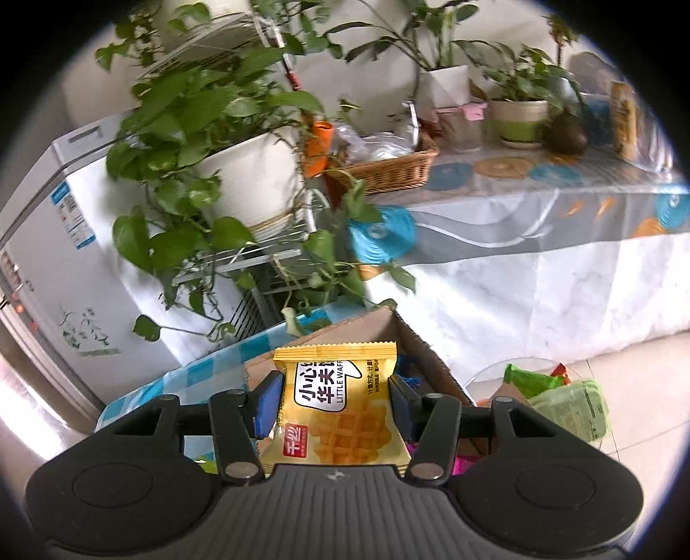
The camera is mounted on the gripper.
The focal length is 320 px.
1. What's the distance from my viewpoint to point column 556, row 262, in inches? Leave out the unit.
17.2
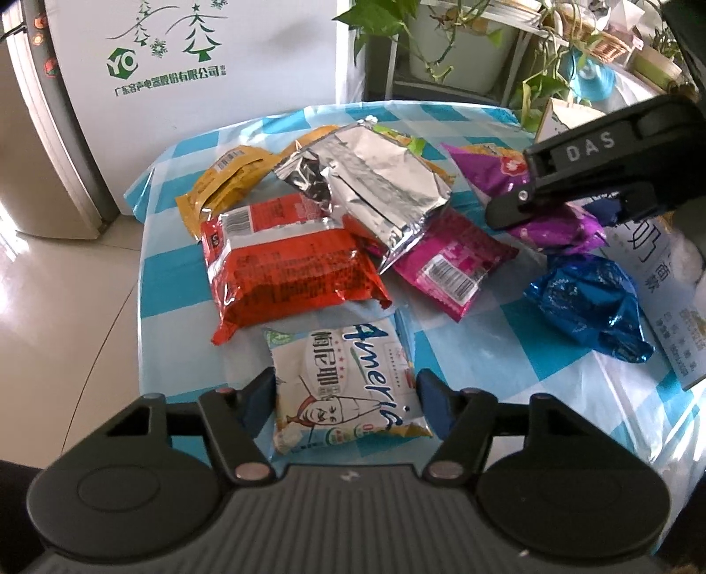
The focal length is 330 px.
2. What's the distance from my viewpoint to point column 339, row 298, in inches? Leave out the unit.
6.9
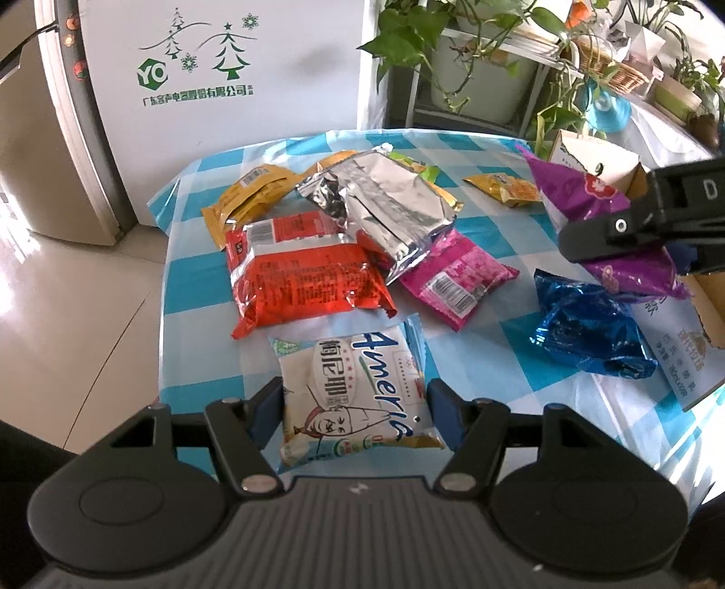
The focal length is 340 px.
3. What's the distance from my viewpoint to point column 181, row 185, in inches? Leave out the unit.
12.7
